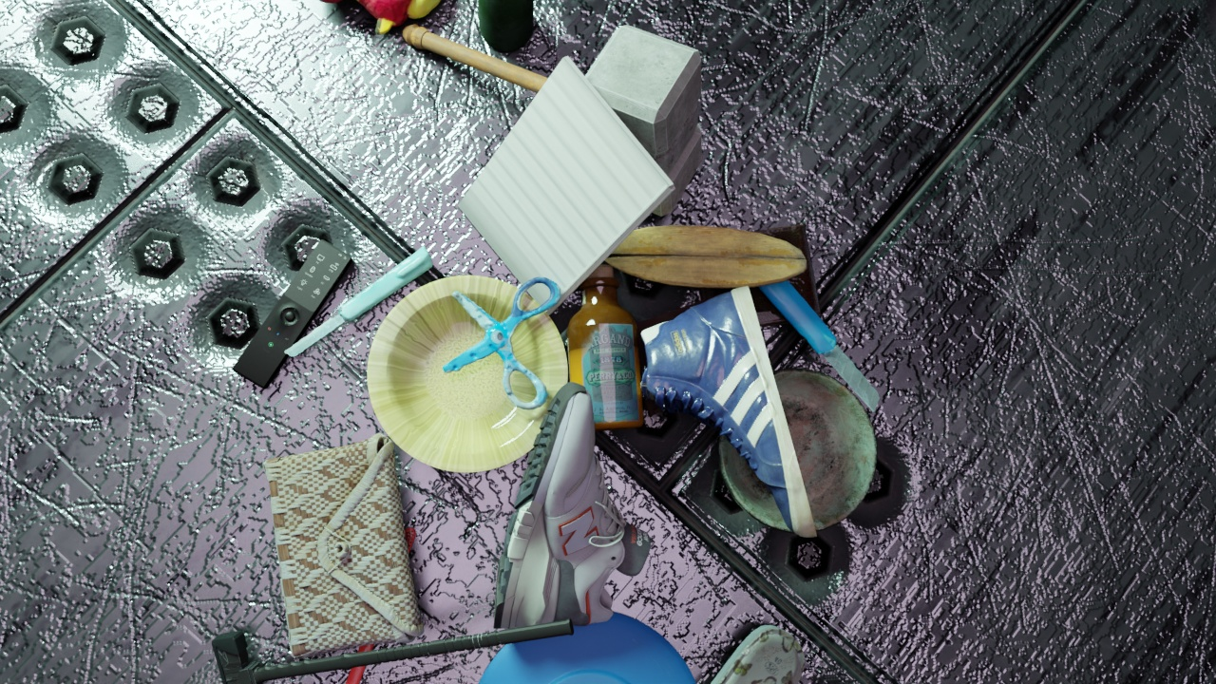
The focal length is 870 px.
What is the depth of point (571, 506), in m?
0.74
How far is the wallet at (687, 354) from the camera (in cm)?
85.6
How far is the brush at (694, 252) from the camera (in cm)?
84.3
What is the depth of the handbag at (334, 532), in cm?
78.1
